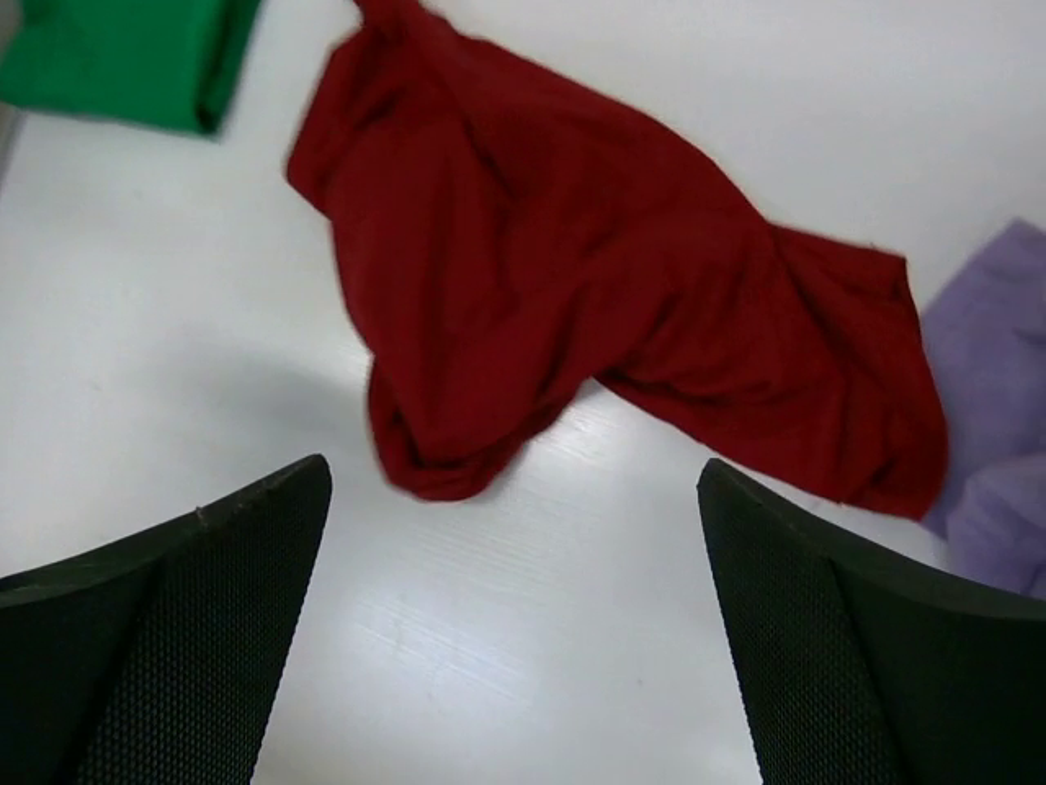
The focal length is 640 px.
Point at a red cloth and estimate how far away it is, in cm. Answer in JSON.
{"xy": [535, 241], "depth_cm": 42.1}
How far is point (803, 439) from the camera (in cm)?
39.3
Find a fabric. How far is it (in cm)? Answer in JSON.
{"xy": [157, 61], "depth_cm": 52.4}
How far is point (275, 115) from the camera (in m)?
0.528
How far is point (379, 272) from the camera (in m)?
0.426
